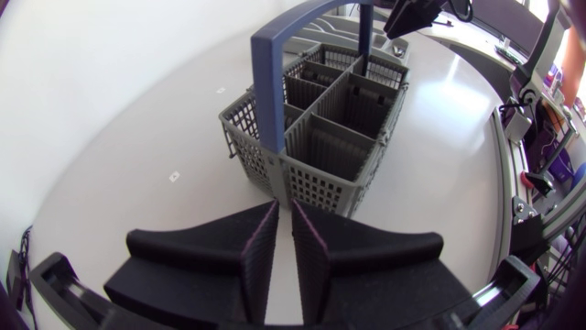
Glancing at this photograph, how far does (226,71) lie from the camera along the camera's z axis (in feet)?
1.68

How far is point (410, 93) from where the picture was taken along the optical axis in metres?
0.39

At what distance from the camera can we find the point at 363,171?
0.480 feet

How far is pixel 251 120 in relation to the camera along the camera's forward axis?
0.23 meters

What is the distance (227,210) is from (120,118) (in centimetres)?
46.1

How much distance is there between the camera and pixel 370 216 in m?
0.24

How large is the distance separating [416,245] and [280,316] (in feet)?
0.69

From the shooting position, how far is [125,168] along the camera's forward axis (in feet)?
1.07

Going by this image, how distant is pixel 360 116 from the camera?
270 mm

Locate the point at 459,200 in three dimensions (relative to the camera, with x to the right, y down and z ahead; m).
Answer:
(0.264, 0.077, 0.225)

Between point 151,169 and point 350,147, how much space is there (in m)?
0.33

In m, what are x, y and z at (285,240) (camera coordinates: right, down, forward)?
(0.001, 0.108, 0.229)

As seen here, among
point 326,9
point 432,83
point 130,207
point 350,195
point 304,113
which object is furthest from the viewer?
point 432,83

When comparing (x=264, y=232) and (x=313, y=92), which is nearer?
(x=264, y=232)

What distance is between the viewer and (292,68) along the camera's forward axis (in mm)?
265

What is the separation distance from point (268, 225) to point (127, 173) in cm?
38.3

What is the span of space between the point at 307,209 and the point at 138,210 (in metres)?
0.32

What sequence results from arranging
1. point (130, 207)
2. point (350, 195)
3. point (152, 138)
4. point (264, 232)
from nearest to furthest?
point (264, 232) → point (350, 195) → point (130, 207) → point (152, 138)

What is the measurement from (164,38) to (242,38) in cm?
29.2

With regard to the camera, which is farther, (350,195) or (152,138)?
(152,138)

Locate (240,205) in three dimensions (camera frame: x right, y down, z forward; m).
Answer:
(-0.059, 0.074, 0.265)

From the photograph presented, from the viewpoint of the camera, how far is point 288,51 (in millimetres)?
542
